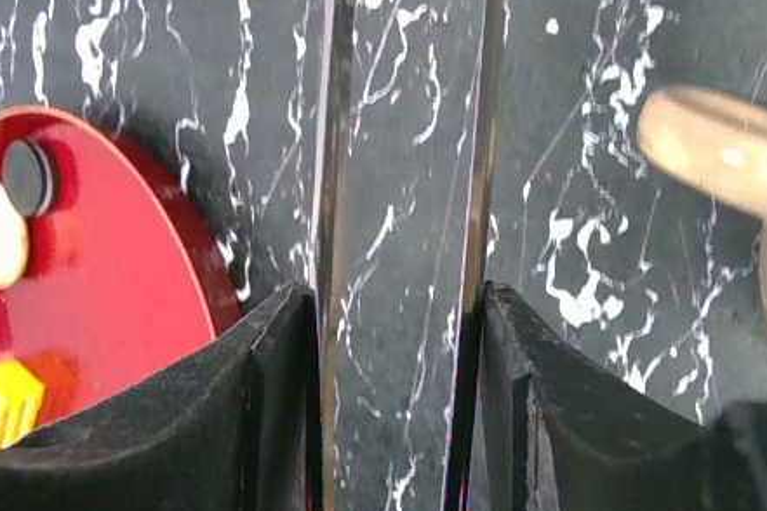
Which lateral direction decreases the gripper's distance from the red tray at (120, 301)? Left.
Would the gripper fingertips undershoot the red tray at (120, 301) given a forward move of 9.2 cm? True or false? True.
